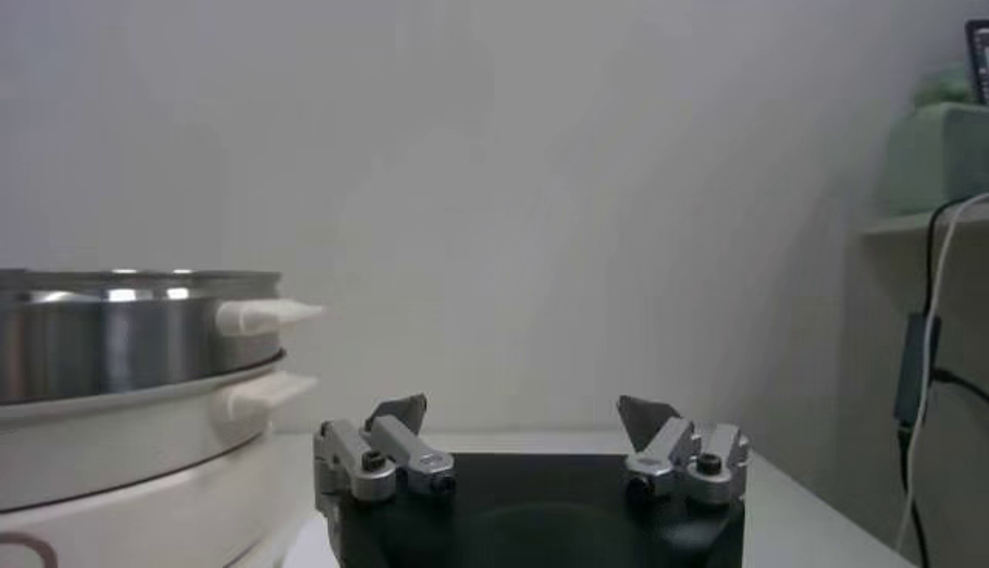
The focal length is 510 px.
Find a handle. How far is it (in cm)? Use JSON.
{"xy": [249, 318], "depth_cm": 36.2}
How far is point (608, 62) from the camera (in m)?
0.697
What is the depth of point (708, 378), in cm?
72.5
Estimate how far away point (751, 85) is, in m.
0.702
